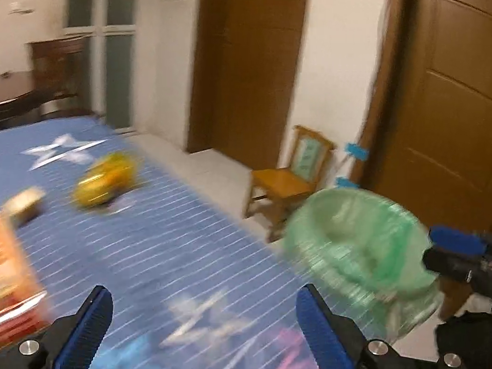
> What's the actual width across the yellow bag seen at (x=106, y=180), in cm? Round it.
6 cm
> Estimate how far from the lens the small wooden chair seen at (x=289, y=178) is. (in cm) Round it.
146 cm
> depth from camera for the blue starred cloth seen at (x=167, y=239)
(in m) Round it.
0.31 m
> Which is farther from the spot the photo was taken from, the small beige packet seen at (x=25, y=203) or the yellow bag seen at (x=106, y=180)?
the yellow bag
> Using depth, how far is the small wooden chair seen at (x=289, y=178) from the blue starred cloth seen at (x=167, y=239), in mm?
1265 mm
